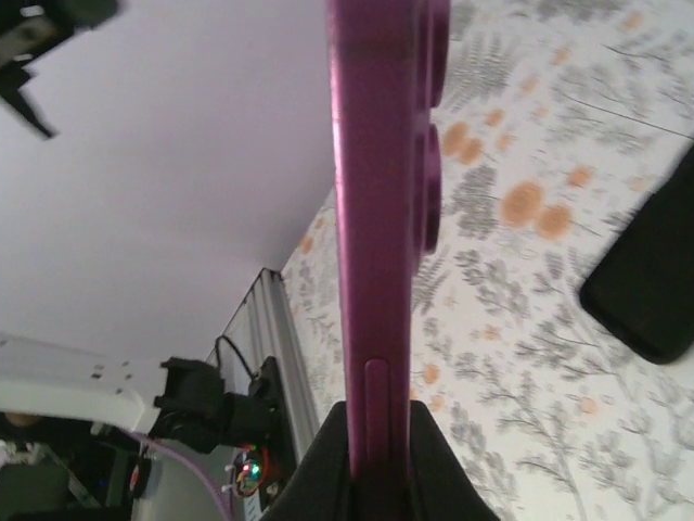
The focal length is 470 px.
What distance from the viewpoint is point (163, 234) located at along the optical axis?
2.501ft

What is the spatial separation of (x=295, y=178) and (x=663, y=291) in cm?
59.0

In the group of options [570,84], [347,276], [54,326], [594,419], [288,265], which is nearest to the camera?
[347,276]

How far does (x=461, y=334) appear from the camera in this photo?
385 millimetres

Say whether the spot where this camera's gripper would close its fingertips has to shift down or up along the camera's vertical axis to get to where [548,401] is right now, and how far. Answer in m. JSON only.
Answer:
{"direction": "down", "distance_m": 0.058}

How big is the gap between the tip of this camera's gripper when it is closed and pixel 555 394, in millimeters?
244

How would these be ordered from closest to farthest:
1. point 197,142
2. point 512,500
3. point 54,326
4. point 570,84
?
point 512,500, point 570,84, point 197,142, point 54,326

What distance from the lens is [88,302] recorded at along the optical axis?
0.793m

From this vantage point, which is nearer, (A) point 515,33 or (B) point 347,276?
(B) point 347,276

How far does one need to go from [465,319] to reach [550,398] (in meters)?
0.104

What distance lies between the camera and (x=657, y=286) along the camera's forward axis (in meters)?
0.260

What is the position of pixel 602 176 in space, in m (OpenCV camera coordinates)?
(0.184, -0.060, 0.323)

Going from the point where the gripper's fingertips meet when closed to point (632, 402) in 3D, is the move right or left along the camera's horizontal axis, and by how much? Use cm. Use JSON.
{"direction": "right", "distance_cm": 15.5}

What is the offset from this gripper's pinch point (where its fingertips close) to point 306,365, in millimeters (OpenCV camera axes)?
(-59, 97, 496)

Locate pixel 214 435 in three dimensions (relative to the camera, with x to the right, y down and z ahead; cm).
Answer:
(-14.8, 19.6, 52.8)

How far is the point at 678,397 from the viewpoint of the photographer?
0.235m

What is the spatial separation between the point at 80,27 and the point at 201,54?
446 millimetres

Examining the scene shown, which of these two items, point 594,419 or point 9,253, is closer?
point 594,419

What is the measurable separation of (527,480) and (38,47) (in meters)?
0.361

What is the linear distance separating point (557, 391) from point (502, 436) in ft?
0.174

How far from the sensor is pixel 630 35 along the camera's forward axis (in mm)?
347

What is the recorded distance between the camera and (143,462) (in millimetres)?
978

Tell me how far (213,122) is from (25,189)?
27.6cm

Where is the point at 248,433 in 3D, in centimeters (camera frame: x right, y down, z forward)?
(-11.5, 20.4, 55.4)

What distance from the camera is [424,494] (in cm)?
5.9

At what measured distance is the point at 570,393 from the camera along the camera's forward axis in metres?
0.286

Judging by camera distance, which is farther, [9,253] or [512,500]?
[9,253]
